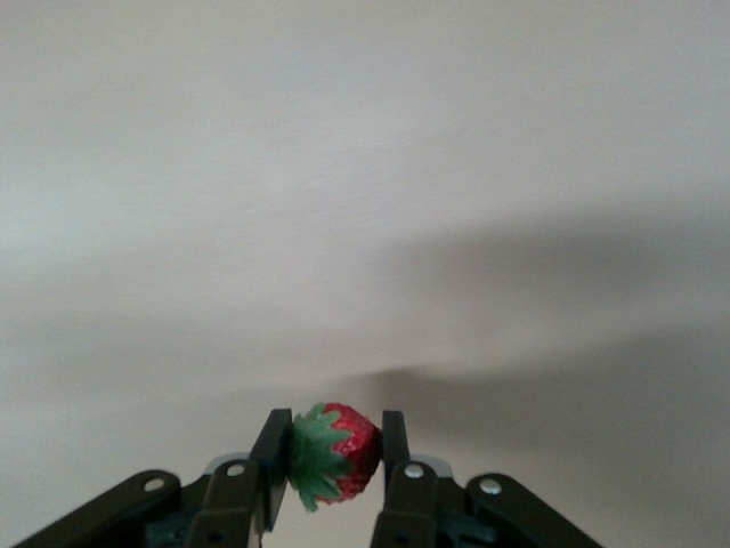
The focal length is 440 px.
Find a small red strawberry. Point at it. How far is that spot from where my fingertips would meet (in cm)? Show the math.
Where the fingertips would meet: at (338, 436), depth ≈ 16.4 cm
Small red strawberry: at (335, 448), depth ≈ 13.6 cm
Forward = object depth − fingertip depth = 13.6 − 16.4 = -2.8 cm
Right of the fingertips ≈ 0.1 cm
Down from the fingertips ≈ -0.6 cm
Distance = √(forward² + right² + down²) = √((-2.8)² + 0.1² + (-0.6)²) = 2.9 cm
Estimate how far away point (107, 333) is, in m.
0.229
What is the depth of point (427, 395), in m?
0.201
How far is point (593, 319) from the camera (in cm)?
18.2
